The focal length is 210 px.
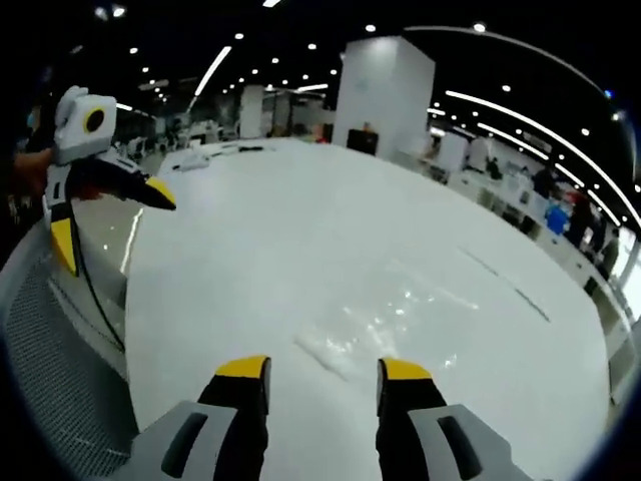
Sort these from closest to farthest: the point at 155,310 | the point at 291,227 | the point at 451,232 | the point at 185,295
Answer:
the point at 155,310
the point at 185,295
the point at 291,227
the point at 451,232

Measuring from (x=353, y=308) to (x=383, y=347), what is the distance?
7.3 cm

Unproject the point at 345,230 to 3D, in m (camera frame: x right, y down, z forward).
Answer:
(0.055, -0.054, 0.491)

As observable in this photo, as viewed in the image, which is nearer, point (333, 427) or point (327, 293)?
point (333, 427)

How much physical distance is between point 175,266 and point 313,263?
25.7cm

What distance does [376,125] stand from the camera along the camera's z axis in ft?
7.45

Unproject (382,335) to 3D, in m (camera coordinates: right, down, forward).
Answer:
(0.076, 0.101, 0.244)

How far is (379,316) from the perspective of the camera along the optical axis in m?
0.27

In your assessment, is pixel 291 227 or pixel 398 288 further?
pixel 291 227

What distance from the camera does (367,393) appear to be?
0.18 meters

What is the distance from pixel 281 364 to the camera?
20.0 centimetres

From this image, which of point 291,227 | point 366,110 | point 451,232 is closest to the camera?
point 291,227

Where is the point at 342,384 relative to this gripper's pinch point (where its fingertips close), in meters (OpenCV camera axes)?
(0.010, 0.076, 0.057)

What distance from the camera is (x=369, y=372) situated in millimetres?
199

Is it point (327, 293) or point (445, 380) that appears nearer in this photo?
point (445, 380)

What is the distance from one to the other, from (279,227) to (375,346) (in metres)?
0.34

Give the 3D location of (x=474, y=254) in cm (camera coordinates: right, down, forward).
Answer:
(41.0, 0.0, 46.2)

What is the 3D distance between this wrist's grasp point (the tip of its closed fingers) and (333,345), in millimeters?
112

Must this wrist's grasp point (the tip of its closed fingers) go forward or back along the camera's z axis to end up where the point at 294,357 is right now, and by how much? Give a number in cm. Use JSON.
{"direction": "forward", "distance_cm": 8.2}

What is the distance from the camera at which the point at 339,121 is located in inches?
82.86

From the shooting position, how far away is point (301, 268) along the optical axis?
1.160 ft

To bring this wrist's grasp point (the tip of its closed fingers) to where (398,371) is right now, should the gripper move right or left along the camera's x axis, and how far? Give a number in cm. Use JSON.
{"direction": "right", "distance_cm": 2.4}

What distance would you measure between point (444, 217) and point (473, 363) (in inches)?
24.60

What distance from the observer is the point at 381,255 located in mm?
411

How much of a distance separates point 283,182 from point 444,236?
66.2 cm

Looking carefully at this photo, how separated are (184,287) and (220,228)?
210 millimetres

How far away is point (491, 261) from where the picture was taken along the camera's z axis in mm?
440
